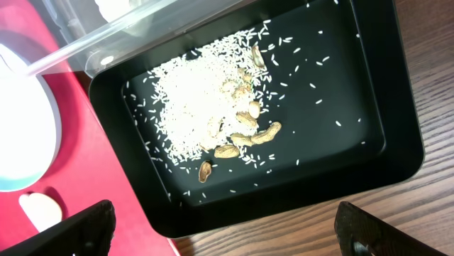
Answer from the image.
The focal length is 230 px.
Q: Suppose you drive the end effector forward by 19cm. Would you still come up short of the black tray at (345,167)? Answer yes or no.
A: No.
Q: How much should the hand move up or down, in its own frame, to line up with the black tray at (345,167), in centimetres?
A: 6.7cm down.
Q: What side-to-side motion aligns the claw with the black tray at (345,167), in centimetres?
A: 12.6cm to the right.
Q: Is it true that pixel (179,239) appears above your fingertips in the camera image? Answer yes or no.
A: No.
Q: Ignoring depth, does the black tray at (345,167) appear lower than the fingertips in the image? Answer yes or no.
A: No.
